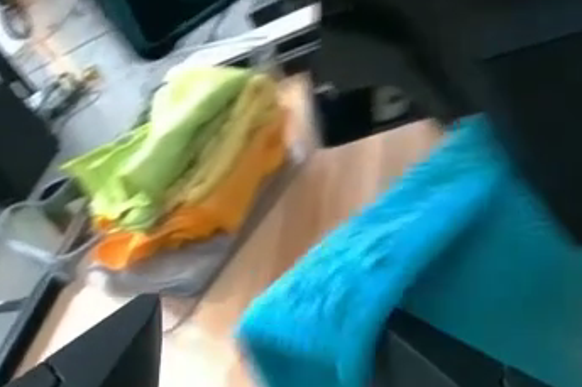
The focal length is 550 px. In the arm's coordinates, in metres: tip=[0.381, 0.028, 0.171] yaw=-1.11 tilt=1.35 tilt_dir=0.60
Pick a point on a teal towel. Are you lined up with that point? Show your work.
Teal towel: at (455, 254)
Where the gripper would land, going straight down: (267, 323)
Gap right in the picture ≈ 0.038 m
Gap up in the picture ≈ 0.000 m
Picture right, in the arm's axes = (cos(yaw), sin(yaw)) = (cos(-1.11), sin(-1.11)) = (0.445, -0.896)
Picture up, in the arm's axes = (-sin(yaw), cos(yaw)) = (0.896, 0.445)
Move = gap right × picture right + gap up × picture up = 0.038 × (0.445, -0.896) + 0.000 × (0.896, 0.445) = (0.017, -0.034) m
Target = tip + move = (0.381, 0.028) + (0.017, -0.034) = (0.398, -0.006) m
Length of the move = √(0.017² + (-0.034)²) = 0.038 m
Lined up (within 0.02 m)? 0.038 ≥ 0.02, so no
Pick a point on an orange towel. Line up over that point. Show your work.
Orange towel: at (215, 215)
Where the gripper would land, going straight down: (267, 323)
Gap right in the picture ≈ -0.093 m
Gap up in the picture ≈ 0.282 m
Picture right, in the arm's axes = (cos(yaw), sin(yaw)) = (cos(-1.11), sin(-1.11)) = (0.445, -0.896)
Picture up, in the arm's axes = (-sin(yaw), cos(yaw)) = (0.896, 0.445)
Move = gap right × picture right + gap up × picture up = -0.093 × (0.445, -0.896) + 0.282 × (0.896, 0.445) = (0.211, 0.209) m
Target = tip + move = (0.381, 0.028) + (0.211, 0.209) = (0.592, 0.237) m
Length of the move = √(0.211² + 0.209²) = 0.297 m
Lined up before moving (within 0.02 m)? 0.297 ≥ 0.02, so no
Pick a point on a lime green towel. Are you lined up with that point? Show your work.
Lime green towel: at (129, 171)
Where the gripper would land, going straight down: (267, 323)
Gap right in the picture ≈ -0.127 m
Gap up in the picture ≈ 0.277 m
Picture right, in the arm's axes = (cos(yaw), sin(yaw)) = (cos(-1.11), sin(-1.11)) = (0.445, -0.896)
Picture up, in the arm's axes = (-sin(yaw), cos(yaw)) = (0.896, 0.445)
Move = gap right × picture right + gap up × picture up = -0.127 × (0.445, -0.896) + 0.277 × (0.896, 0.445) = (0.192, 0.237) m
Target = tip + move = (0.381, 0.028) + (0.192, 0.237) = (0.573, 0.265) m
Length of the move = √(0.192² + 0.237²) = 0.305 m
Lined up (within 0.02 m)? 0.305 ≥ 0.02, so no
